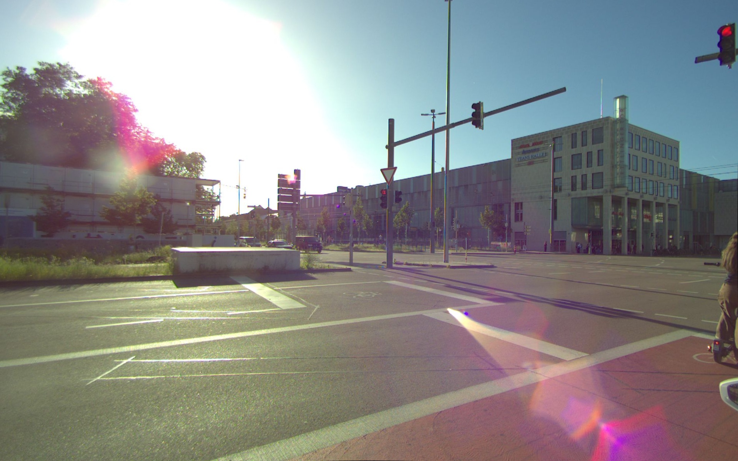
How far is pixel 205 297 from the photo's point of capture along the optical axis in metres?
7.93

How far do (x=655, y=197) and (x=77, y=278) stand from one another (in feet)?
278

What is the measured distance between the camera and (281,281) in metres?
10.3

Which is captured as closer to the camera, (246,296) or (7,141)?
(246,296)

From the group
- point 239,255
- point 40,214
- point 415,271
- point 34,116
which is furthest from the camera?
point 34,116

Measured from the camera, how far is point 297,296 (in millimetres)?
8287

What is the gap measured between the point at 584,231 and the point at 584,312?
69773mm

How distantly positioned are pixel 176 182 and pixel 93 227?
9.50 m

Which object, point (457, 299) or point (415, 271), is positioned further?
point (415, 271)

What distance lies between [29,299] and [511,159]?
7598cm

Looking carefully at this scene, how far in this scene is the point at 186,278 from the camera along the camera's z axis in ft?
35.2

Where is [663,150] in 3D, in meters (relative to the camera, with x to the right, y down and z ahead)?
(54.98, -15.00, 71.35)

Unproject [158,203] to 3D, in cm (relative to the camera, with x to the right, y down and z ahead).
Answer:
(-2313, -315, 4097)

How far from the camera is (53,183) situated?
3881 centimetres

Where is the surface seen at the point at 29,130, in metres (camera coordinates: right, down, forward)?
(-40.41, -11.74, 44.72)

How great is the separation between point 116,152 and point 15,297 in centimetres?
5076

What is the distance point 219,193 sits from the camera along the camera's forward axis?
155ft

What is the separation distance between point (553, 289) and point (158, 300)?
9572 millimetres

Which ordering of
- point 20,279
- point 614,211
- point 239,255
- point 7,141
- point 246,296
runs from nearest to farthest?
point 246,296, point 20,279, point 239,255, point 7,141, point 614,211

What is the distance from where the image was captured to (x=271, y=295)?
27.5 ft

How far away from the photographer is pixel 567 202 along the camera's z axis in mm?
64838

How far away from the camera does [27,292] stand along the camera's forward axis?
26.4 ft

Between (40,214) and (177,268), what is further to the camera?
(40,214)
